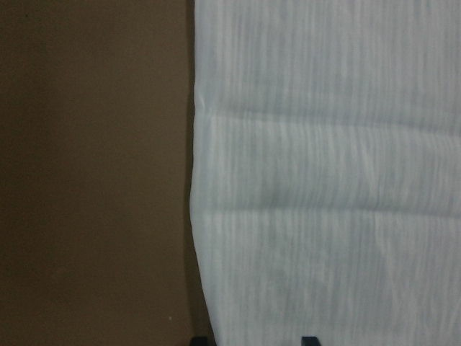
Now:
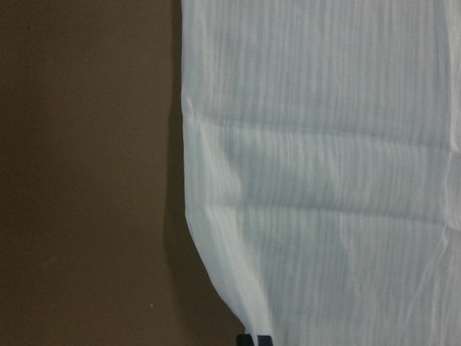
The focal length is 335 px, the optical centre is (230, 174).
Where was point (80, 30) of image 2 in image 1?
[82, 16]
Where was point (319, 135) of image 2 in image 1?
[351, 127]
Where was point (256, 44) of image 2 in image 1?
[279, 26]
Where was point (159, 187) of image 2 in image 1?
[175, 190]
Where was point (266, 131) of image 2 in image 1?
[293, 124]
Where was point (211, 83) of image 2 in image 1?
[230, 72]
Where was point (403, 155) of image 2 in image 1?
[444, 147]
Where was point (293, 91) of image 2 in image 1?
[321, 78]
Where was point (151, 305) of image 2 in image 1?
[170, 319]
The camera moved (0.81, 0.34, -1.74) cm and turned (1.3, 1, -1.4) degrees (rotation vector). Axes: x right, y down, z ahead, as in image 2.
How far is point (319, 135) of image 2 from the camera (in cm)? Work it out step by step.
In image 1: (351, 127)
Lens distortion: small
With the camera's turn undone = (351, 127) rotated by (-1.3, -1, 1.4) degrees = (345, 138)
Disparity in x = 345 - 319 = 26 px
Pixels from centre = 345 - 230 = 115 px
Depth = (focal length × move right - pixels from centre × move ahead) / disparity = (335 × 0.81 - 115 × (-1.74)) / 26 = (271.35 - (-200.1)) / 26 = 471.45 / 26 = 18.1 cm
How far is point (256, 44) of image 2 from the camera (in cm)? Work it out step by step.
In image 1: (279, 26)
Lens distortion: small
With the camera's turn undone = (279, 26) rotated by (-1.3, -1, 1.4) degrees = (276, 36)
Disparity in x = 276 - 256 = 20 px
Pixels from centre = 276 - 230 = 46 px
Depth = (focal length × move right - pixels from centre × move ahead) / disparity = (335 × 0.81 - 46 × (-1.74)) / 20 = (271.35 - (-80.04)) / 20 = 351.39 / 20 = 17.6 cm
